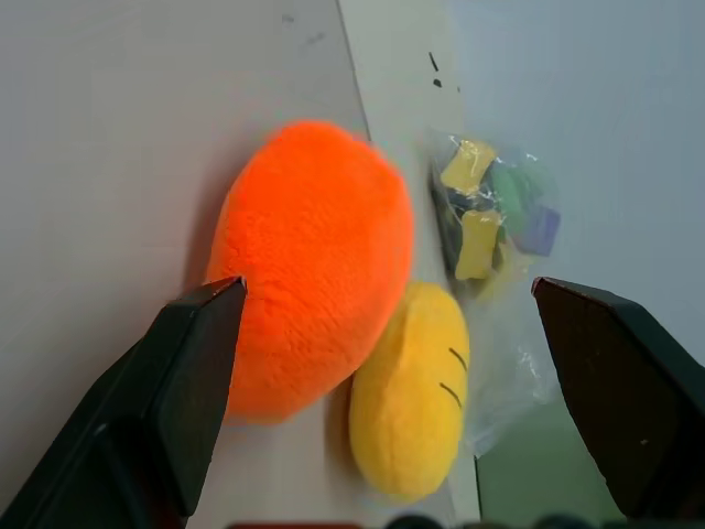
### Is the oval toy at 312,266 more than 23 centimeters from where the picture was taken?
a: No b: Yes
a

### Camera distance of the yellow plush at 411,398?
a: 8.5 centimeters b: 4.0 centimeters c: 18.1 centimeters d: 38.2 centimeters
c

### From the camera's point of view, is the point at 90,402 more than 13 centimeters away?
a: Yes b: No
b

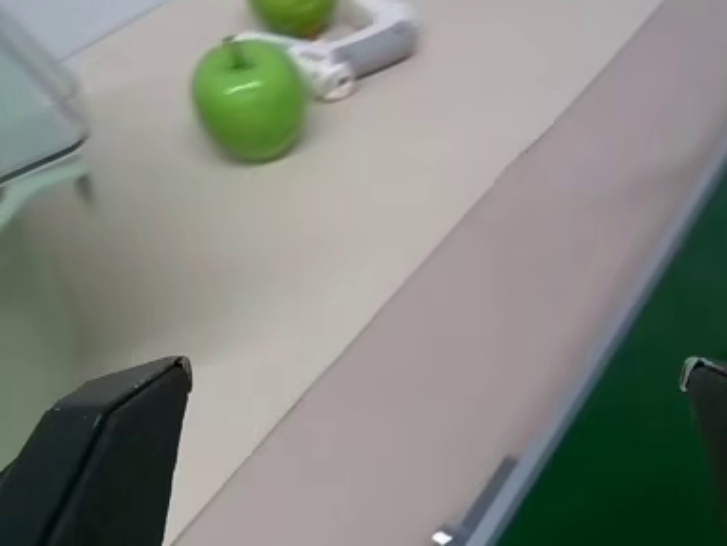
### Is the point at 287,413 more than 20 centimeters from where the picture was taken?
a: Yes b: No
a

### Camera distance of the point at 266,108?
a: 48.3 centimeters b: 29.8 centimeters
a

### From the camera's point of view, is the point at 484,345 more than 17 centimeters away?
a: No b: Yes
b

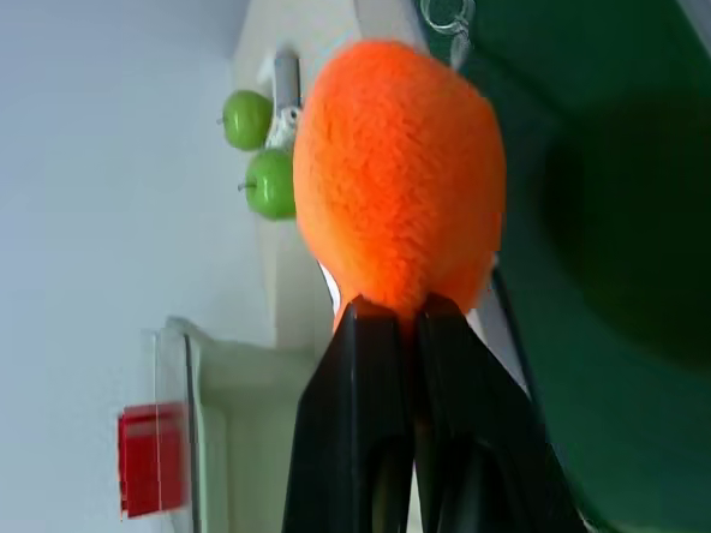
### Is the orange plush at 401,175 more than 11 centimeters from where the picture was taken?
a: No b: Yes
a

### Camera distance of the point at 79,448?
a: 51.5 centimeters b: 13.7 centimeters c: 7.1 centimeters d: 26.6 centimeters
a

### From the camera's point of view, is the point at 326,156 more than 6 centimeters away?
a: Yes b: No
a

